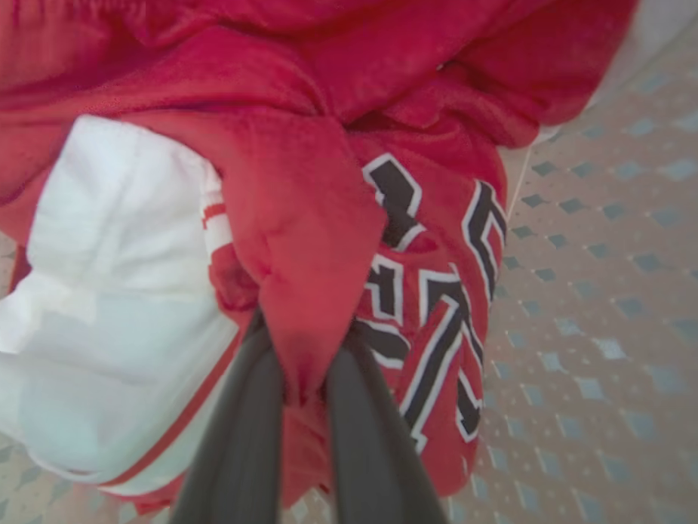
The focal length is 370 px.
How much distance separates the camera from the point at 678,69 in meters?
0.175

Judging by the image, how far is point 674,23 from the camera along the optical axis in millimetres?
167

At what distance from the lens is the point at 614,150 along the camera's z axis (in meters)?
0.185

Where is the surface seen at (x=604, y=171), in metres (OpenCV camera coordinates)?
(0.125, -0.045, 0.186)

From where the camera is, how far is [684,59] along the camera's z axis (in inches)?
6.82

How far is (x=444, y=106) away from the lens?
0.560 ft

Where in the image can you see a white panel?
[112,306]

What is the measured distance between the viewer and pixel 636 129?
0.183 meters

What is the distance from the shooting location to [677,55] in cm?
17.3

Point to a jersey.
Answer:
(435, 290)

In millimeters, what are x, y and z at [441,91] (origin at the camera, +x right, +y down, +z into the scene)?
(42, -77, 167)

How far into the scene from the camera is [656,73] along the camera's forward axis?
0.176 meters
